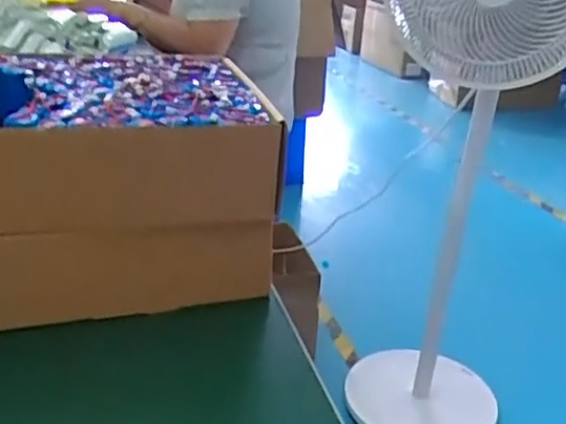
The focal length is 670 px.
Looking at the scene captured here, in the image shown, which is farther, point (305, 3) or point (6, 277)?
point (305, 3)

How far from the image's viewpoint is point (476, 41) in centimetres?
114.8

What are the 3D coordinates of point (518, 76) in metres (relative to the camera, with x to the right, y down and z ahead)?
(0.393, -0.227, 1.115)

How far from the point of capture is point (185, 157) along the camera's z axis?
0.429 meters

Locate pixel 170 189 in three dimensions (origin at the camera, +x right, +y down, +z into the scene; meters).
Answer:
(-0.075, -0.015, 0.448)

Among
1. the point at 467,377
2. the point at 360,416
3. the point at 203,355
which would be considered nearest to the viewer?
the point at 203,355

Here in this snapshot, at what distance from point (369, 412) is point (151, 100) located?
114.0cm

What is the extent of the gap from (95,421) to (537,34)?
0.879m

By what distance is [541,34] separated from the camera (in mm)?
1037

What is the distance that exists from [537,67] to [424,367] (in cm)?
83.1

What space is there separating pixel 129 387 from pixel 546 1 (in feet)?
2.742

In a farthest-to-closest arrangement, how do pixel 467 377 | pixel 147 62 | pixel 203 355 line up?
pixel 467 377 → pixel 147 62 → pixel 203 355

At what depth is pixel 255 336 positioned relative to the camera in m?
0.515

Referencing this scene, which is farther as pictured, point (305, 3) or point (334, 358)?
point (305, 3)

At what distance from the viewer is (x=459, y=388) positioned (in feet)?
5.149

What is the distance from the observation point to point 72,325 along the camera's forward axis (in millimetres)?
463

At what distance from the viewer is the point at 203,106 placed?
0.469 meters

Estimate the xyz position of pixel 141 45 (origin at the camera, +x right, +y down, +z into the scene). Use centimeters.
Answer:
(-29.9, -35.1, 142.0)

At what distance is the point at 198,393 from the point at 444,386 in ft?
3.855

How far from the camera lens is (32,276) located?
436mm

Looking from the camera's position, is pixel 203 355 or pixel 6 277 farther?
pixel 203 355

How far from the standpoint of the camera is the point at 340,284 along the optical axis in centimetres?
234.7

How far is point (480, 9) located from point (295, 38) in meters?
1.603
